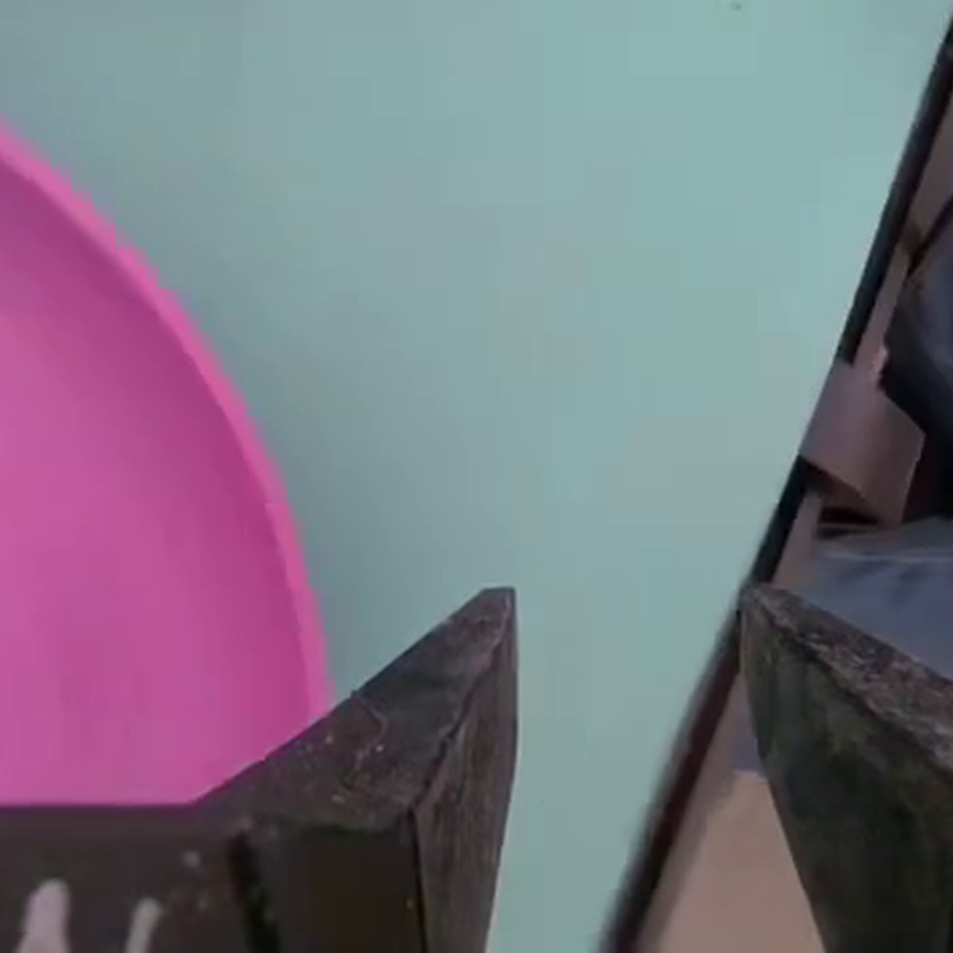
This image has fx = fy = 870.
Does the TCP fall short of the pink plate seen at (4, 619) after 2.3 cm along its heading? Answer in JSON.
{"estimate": false}

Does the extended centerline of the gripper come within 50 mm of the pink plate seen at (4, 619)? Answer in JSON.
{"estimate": false}

